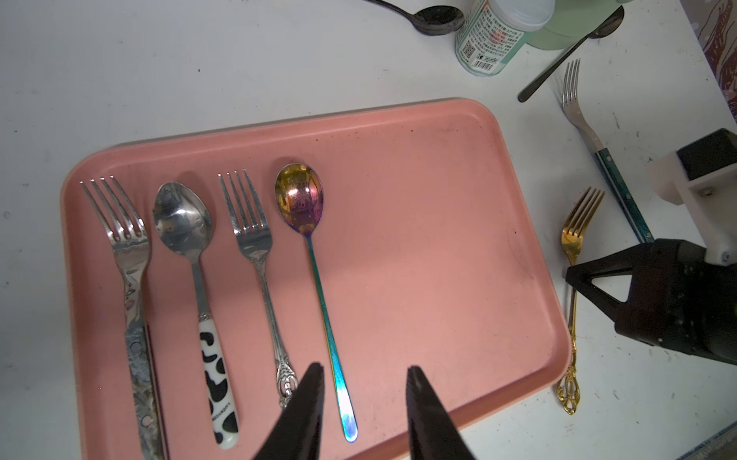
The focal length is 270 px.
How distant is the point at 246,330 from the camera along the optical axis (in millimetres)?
209

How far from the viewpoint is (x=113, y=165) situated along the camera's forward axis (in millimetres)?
210

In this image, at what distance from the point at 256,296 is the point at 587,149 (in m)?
0.394

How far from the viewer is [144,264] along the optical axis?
0.660 feet

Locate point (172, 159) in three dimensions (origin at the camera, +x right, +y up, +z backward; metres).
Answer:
(-0.164, 0.055, -0.220)

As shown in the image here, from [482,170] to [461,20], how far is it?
15.7cm

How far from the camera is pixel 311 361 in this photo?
21.5 cm

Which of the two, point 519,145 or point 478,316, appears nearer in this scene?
point 478,316

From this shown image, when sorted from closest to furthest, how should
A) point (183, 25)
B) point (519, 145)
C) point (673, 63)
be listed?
point (183, 25)
point (519, 145)
point (673, 63)

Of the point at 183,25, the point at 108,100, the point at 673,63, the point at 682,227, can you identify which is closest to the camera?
the point at 108,100

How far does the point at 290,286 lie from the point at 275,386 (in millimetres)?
71

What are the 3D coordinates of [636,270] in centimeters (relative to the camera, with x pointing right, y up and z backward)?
(18.7, -2.6, -18.6)

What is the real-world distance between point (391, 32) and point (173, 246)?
291 millimetres

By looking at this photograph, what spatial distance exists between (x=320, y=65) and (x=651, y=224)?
416mm

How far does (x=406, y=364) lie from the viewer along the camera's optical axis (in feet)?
0.754

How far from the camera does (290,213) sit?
0.711 feet

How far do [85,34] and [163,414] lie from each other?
0.989ft

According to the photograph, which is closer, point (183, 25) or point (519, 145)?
point (183, 25)

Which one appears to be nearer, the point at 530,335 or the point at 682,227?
the point at 530,335

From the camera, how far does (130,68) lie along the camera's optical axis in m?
0.229

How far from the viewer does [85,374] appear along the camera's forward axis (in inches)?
7.06

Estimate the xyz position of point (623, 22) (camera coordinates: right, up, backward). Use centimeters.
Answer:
(36.2, 27.6, -37.2)

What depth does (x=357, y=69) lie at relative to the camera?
27.3 cm
